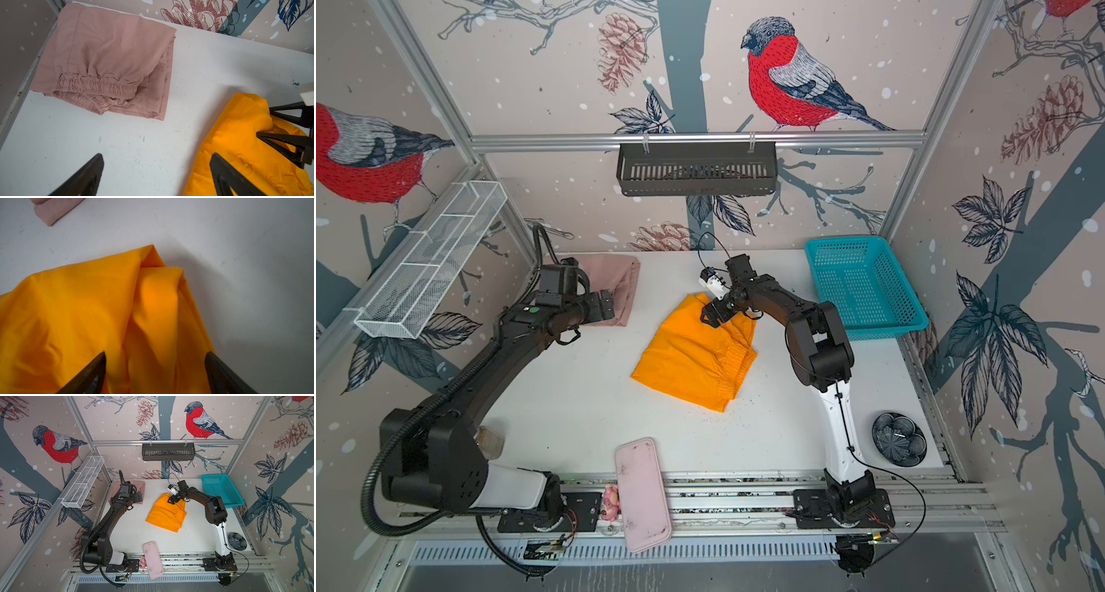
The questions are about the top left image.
the pink shorts at (110, 50) how wide
(Unit: cm)
31.8
From this vantage point, how far off is the pink shorts at (110, 50), in cm?
27.8
